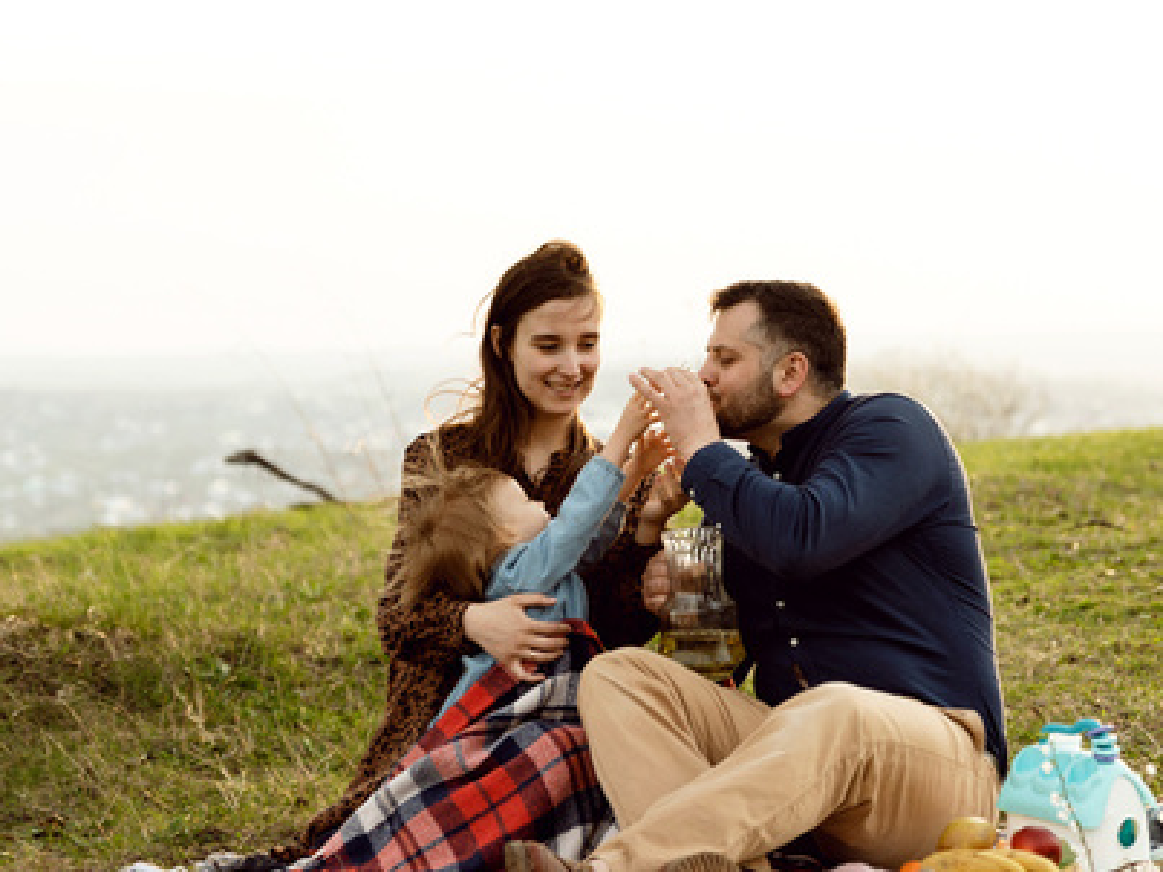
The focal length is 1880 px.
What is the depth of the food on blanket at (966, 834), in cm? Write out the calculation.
Endpoints: (939, 838), (997, 837)
Real size ~ 12.9 cm
Apparent size = sqrt((997 - 939)**2 + (838 - 837)**2) = 58 px
Depth = focal length * real size / apparent size = 1880 * 12.9 / 58 = 418.1 cm
